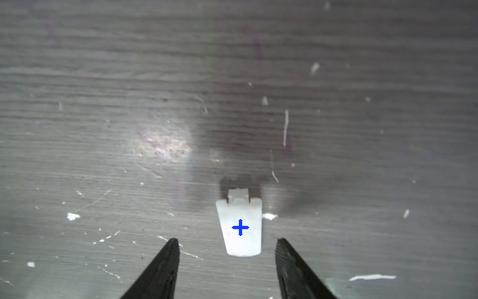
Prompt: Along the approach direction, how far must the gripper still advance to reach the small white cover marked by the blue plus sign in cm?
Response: 1.3 centimeters or so.

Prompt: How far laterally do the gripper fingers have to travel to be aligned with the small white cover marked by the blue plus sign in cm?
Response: My estimate is 0.9 centimeters to the right.

